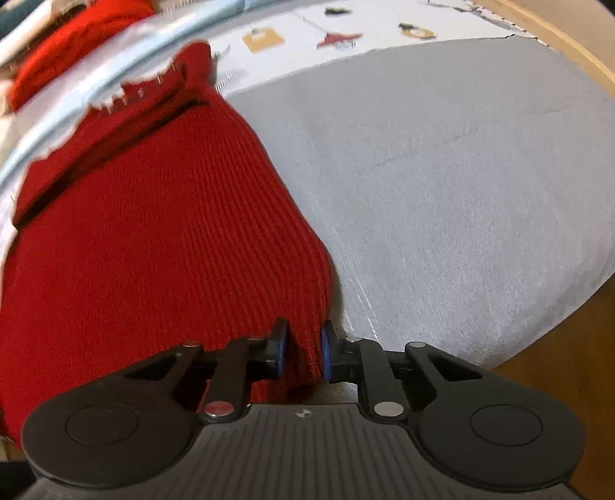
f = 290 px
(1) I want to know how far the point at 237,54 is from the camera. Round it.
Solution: 0.38 metres
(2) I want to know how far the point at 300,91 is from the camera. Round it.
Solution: 0.29 metres
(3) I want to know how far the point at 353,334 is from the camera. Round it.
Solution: 0.17 metres
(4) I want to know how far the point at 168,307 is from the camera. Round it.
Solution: 0.18 metres
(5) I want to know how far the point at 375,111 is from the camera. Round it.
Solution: 0.26 metres
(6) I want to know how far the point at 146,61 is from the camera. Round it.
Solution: 0.50 metres
